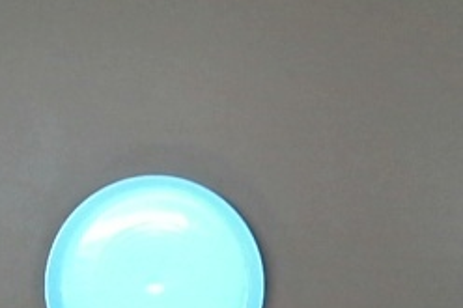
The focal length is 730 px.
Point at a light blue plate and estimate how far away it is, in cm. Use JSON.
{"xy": [155, 279], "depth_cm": 62.1}
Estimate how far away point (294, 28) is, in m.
0.629
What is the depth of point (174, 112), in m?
0.631
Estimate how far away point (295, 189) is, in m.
0.626
